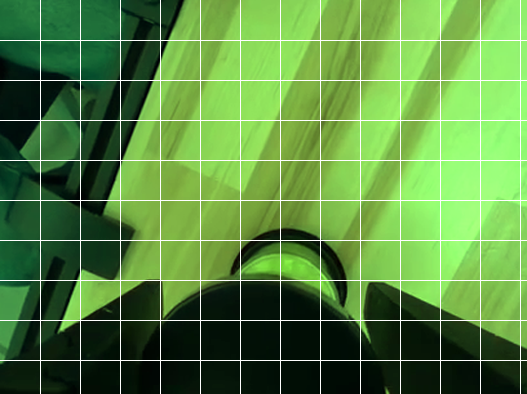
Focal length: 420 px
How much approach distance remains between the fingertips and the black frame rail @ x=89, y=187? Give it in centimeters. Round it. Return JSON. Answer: {"value_cm": 8}
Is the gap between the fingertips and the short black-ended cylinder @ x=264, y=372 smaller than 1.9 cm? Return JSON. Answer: {"value": false}
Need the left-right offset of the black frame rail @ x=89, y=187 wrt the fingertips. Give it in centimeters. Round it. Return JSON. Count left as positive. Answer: {"left_cm": 7}
